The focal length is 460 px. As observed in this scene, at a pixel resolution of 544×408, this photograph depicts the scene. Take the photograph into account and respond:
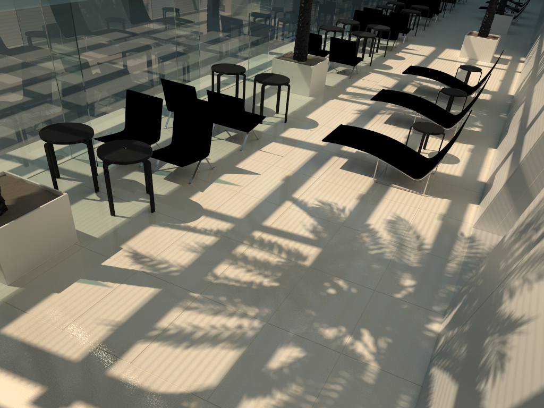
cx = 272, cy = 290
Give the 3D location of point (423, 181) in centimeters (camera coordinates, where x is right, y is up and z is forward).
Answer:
(251, 181, 769)

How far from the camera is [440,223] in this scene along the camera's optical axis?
6649 mm

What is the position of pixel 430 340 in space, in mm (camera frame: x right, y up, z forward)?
(1636, -517, 4779)

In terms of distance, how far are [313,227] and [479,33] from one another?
13016mm

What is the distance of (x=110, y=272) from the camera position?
17.0 ft

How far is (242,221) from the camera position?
6259 mm

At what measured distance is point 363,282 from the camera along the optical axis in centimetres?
544

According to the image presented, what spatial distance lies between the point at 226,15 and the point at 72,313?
7802 millimetres

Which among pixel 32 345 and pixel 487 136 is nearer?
pixel 32 345

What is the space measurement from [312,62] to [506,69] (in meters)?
7.58

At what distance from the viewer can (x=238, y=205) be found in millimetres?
6566

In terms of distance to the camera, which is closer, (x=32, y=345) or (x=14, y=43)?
(x=32, y=345)

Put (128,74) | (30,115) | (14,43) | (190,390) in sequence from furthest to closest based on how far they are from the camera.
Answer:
1. (128,74)
2. (30,115)
3. (14,43)
4. (190,390)

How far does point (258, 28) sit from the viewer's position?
10.5 m

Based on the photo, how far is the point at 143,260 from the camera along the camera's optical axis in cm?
542

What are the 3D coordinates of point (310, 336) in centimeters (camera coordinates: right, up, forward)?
(39, -46, 468)

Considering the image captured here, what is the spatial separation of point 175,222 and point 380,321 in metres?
2.95

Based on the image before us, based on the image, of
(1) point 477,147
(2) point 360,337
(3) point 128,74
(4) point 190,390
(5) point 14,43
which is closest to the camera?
(4) point 190,390

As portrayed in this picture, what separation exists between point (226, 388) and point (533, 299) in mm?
2494

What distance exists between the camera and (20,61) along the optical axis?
5968 millimetres

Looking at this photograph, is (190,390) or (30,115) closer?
(190,390)

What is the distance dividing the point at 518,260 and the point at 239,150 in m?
5.51

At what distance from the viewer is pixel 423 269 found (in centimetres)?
574
